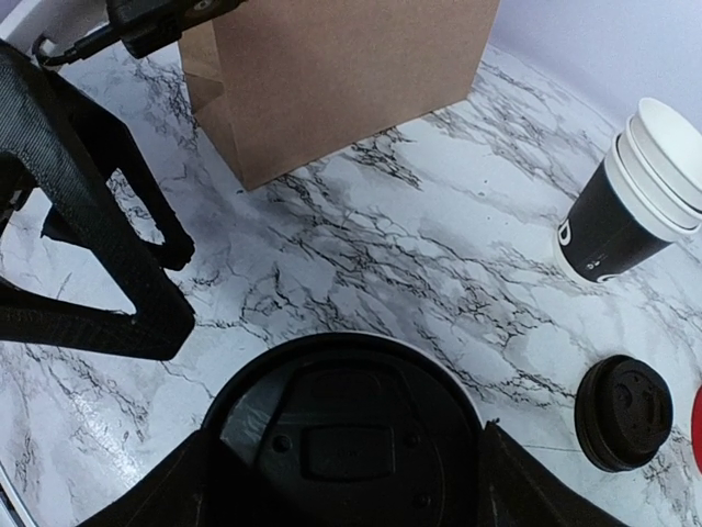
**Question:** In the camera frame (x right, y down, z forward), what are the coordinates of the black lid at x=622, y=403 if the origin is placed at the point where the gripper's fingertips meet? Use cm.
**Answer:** (19.2, 4.6, 10.4)

